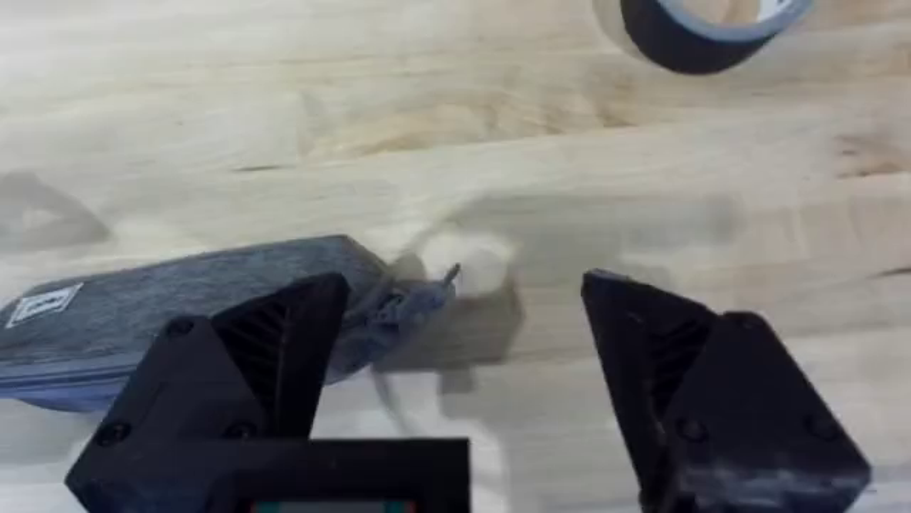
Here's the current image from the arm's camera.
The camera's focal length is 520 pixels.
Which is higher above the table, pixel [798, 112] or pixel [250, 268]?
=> pixel [250, 268]
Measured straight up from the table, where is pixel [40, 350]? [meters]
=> approximately 0.088 m
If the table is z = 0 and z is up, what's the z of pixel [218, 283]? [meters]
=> approximately 0.060 m
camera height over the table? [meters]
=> approximately 0.320 m
